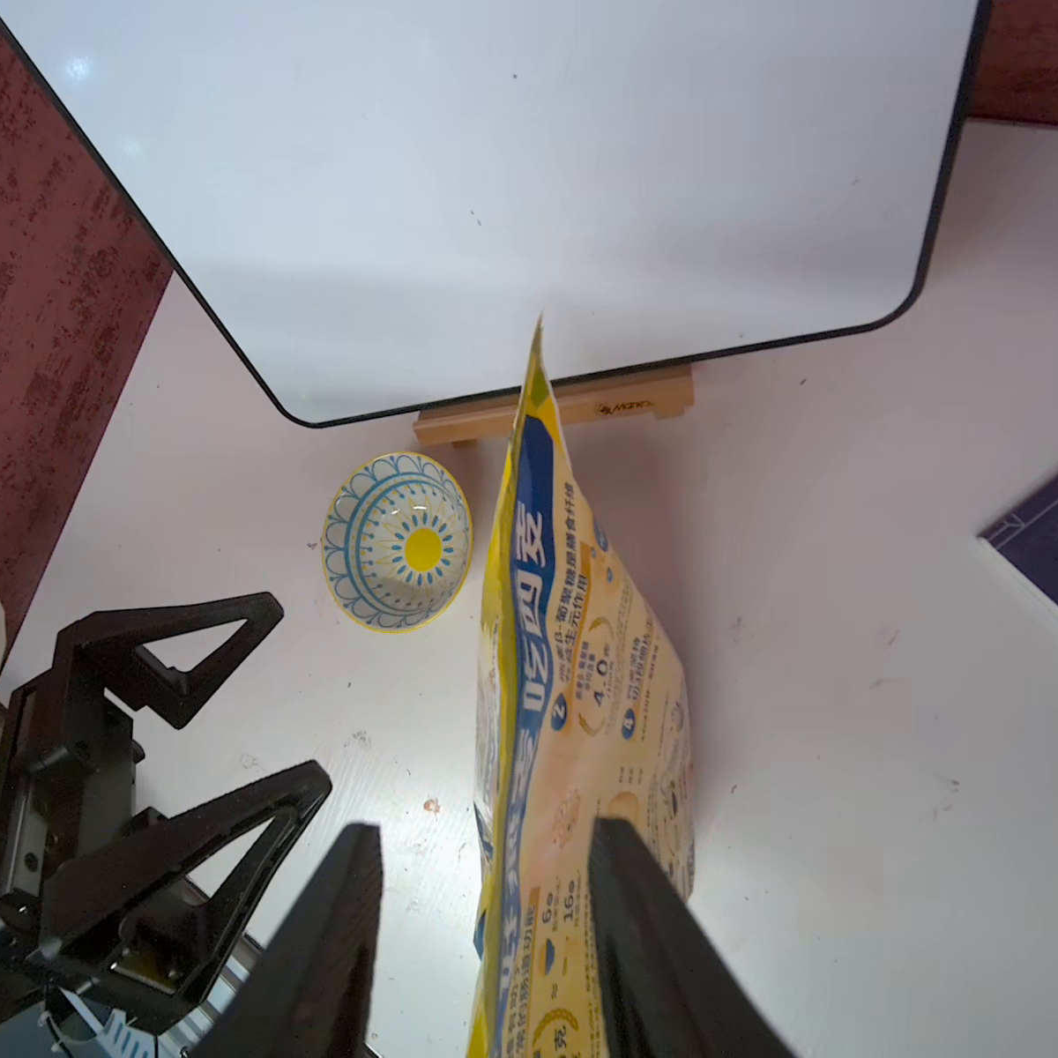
object width the bowl (centimetres)	11.2
estimated depth of the bowl (centimetres)	47.1
